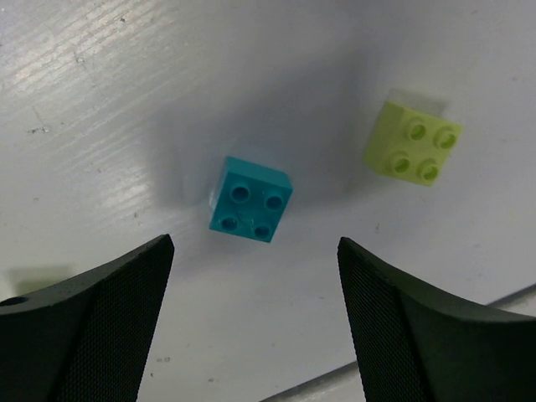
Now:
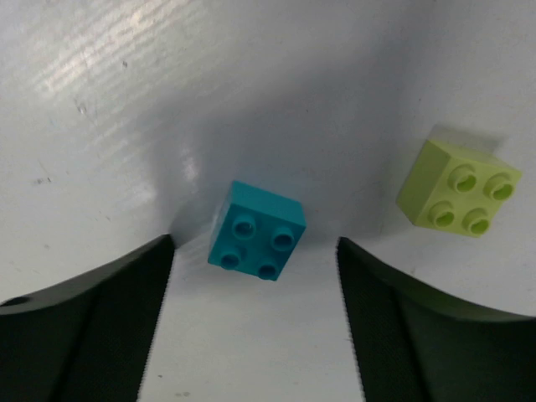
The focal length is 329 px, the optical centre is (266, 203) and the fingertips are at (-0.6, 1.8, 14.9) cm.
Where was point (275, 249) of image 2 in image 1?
[267, 211]
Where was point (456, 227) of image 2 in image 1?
[412, 175]
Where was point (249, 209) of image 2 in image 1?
[243, 176]
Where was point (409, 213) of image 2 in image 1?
[371, 165]
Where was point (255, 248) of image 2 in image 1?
[251, 210]
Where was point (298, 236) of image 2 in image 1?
[287, 198]
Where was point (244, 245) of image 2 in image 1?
[241, 209]
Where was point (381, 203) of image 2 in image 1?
[349, 160]
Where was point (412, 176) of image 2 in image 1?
[374, 134]
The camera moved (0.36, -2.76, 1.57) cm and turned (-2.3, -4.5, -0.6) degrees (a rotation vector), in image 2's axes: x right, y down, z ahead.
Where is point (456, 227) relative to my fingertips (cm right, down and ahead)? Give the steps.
Same point in image 1: (412, 175)
Lens distortion: small
Corrected for the turn = (412, 175) rotated by (2.3, 4.5, 0.6) degrees = (445, 162)
Shift in y = 162 - 227 = -65 px
Pixels from centre = 162 - 203 = -41 px
Depth = (focal length · move down - pixels from centre · move ahead) / shift = (329 · (-2.76) - (-41) · 1.57) / (-65) = (-908.04 - (-64.37)) / (-65) = -843.67 / (-65) = 13.0 cm
Right of the camera = (x - centre x) · depth / focal length = (456 - 266) · 13.0 / 329 = 7.5 cm
Down from the camera = (y - centre y) · depth / focal length = (227 - 203) · 13.0 / 329 = 0.9 cm
From the fingertips = (right, down, depth) - fingertips = (7.5, 0.9, 13.0) - (-0.6, 1.8, 14.9) = (8.1, -0.9, -1.9) cm
Would closing now pinch that exact spot? no
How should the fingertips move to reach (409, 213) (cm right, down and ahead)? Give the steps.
Same point in image 1: (371, 165)
Lens distortion: small
Corrected for the turn = (371, 165) rotated by (2.3, 4.5, 0.6) degrees = (401, 152)
Shift in y = 152 - 213 = -61 px
Pixels from centre = 152 - 203 = -51 px
Depth = (focal length · move down - pixels from centre · move ahead) / shift = (329 · (-2.76) - (-51) · 1.57) / (-61) = (-908.04 - (-80.07)) / (-61) = -827.97 / (-61) = 13.6 cm
Right of the camera = (x - centre x) · depth / focal length = (409 - 266) · 13.6 / 329 = 5.9 cm
Down from the camera = (y - centre y) · depth / focal length = (213 - 203) · 13.6 / 329 = 0.4 cm
From the fingertips = (right, down, depth) - fingertips = (5.9, 0.4, 13.6) - (-0.6, 1.8, 14.9) = (6.5, -1.4, -1.3) cm
Would closing now pinch that exact spot? no
